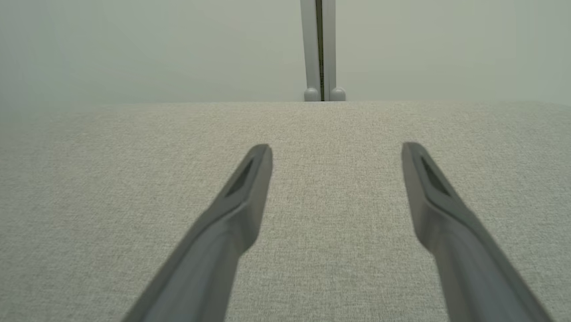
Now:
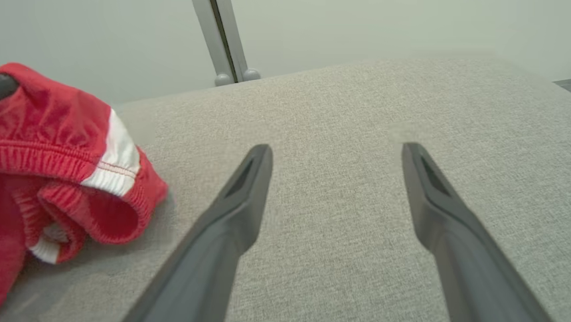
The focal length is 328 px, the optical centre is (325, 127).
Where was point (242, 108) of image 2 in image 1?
[351, 127]
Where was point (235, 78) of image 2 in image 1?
[322, 94]
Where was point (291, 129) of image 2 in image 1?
[399, 155]
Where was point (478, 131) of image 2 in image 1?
out of view
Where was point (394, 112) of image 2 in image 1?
[500, 158]
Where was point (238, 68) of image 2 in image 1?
[327, 85]
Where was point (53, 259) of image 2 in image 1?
hidden
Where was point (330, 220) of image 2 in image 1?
hidden
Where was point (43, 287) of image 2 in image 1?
hidden
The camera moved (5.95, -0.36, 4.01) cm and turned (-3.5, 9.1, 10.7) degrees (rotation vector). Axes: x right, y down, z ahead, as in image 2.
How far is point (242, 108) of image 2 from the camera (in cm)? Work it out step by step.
Match in image 1: (351, 127)
Lens distortion: small
Without the rotation = (351, 127) rotated by (3.5, -9.1, -10.7) degrees = (297, 107)
Shift in x = 297 − 242 = 55 px
Pixels from centre = 297 − 325 = -28 px
Depth = (focal length × move right − pixels from centre × move ahead) ÷ shift = (328 × 5.95 − (-28) × 4.01) ÷ 55 = (1951.6 − (-112.28)) ÷ 55 = 2063.88 ÷ 55 = 37.5 cm
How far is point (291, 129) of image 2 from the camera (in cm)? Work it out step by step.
Match in image 1: (399, 155)
Lens distortion: small
Without the rotation = (399, 155) rotated by (3.5, -9.1, -10.7) degrees = (348, 125)
Shift in x = 348 − 291 = 57 px
Pixels from centre = 348 − 325 = 23 px
Depth = (focal length × move right − pixels from centre × move ahead) ÷ shift = (328 × 5.95 − 23 × 4.01) ÷ 57 = (1951.6 − 92.23) ÷ 57 = 1859.37 ÷ 57 = 32.6 cm
